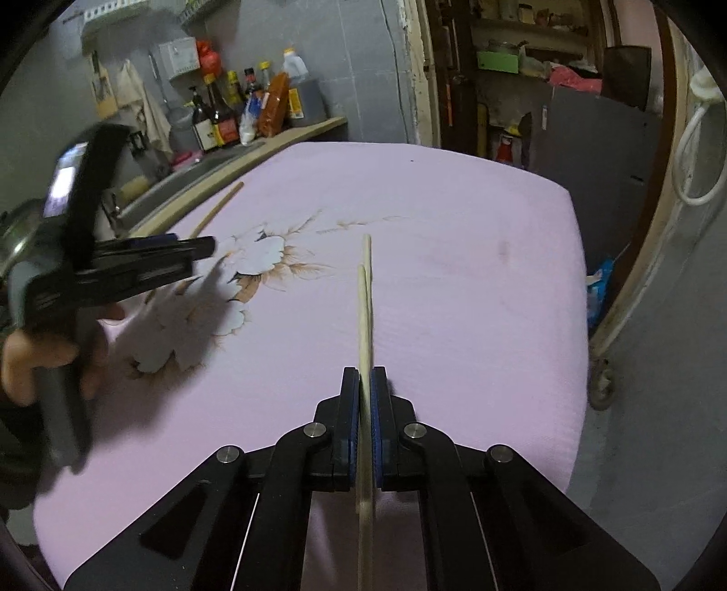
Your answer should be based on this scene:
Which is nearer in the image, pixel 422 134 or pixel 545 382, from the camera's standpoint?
pixel 545 382

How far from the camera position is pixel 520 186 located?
25.3 centimetres

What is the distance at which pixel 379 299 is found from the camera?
6.78 inches

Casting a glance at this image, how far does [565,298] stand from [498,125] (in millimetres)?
1838

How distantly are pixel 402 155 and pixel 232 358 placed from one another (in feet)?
1.033

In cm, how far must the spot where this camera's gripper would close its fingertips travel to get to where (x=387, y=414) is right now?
4.2

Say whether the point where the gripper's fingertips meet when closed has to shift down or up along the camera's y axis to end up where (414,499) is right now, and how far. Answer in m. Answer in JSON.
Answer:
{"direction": "down", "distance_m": 0.045}

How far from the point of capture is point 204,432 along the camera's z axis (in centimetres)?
12.7

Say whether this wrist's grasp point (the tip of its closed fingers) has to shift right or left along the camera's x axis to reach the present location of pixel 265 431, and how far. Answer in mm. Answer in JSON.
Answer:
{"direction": "left", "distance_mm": 49}

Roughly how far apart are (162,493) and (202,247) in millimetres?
182

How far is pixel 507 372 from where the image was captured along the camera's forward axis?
123 millimetres

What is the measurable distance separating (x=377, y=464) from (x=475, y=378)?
0.074m

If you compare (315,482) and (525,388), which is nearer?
(315,482)

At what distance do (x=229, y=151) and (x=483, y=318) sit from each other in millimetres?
820

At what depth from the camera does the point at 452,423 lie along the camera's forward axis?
113mm

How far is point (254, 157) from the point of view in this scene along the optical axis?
1.655 ft

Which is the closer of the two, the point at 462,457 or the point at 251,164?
the point at 462,457

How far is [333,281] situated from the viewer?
192mm

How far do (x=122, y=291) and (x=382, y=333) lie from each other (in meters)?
0.146

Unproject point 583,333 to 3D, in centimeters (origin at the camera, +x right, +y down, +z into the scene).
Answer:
(13.5, 1.8, 13.0)

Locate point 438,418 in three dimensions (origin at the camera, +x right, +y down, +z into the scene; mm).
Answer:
(35, 52, 116)

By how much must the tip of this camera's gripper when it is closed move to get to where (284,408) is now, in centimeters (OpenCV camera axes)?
(-4.0, 1.7, 0.3)

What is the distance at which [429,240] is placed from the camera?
20.4 cm

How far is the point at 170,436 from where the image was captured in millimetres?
126

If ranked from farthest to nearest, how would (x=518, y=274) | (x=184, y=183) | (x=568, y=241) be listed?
(x=184, y=183) > (x=568, y=241) > (x=518, y=274)

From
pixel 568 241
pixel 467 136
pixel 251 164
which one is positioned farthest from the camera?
pixel 467 136

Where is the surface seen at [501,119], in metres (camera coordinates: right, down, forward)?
(0.913, -1.187, 1.345)
